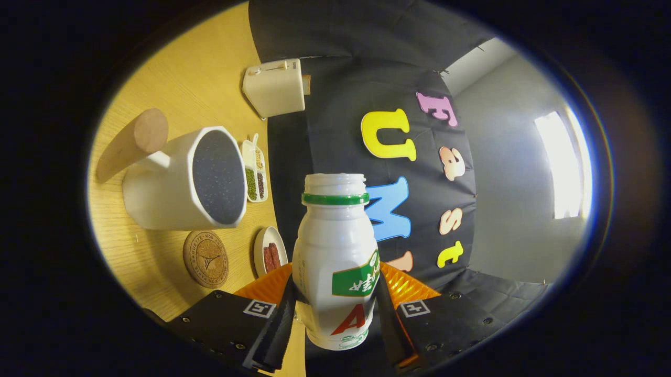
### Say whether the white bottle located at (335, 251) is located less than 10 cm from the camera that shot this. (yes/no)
yes

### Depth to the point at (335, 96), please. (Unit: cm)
79 cm

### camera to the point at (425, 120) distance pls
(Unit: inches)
35 in

